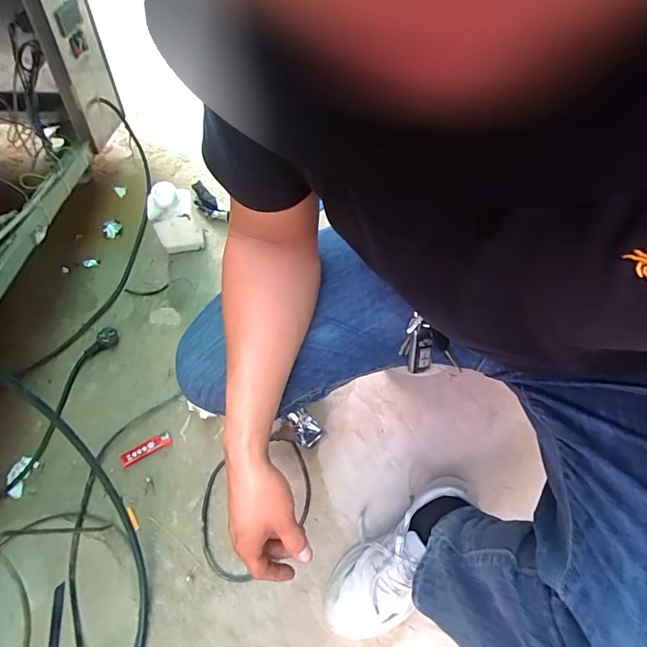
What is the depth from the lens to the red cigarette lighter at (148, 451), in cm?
72.4
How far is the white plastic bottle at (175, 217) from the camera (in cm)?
83.2
